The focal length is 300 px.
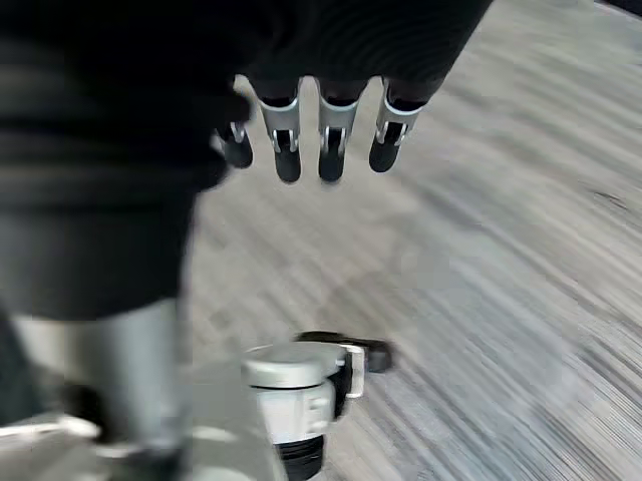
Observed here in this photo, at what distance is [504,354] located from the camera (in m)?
0.529

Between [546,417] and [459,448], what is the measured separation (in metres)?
0.149

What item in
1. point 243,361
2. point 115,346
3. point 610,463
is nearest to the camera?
point 115,346

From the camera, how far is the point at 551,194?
0.607 metres

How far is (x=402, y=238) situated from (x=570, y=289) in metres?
0.304

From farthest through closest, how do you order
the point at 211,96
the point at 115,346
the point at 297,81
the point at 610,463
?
the point at 610,463, the point at 297,81, the point at 115,346, the point at 211,96

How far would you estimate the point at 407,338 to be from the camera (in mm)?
569

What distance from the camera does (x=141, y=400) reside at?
0.322ft

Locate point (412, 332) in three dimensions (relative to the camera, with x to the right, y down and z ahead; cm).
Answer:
(18.8, 15.1, 57.0)

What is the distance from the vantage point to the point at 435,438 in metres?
0.513

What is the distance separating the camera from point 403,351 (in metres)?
0.565

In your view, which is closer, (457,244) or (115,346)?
(115,346)

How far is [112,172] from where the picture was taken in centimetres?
5.4

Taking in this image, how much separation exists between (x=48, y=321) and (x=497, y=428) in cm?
63.0

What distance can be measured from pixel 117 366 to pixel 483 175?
72.7 cm

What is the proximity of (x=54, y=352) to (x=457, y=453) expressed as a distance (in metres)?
0.606

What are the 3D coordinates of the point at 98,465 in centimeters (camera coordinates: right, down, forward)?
(-8.2, 8.2, 11.5)

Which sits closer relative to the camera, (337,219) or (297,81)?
(297,81)

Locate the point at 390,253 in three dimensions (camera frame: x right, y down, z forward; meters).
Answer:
(0.161, 0.002, 0.626)

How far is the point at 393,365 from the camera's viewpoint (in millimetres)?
561

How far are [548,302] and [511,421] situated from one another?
21.7cm

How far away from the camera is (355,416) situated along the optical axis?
0.552m

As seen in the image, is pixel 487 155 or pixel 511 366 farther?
pixel 487 155
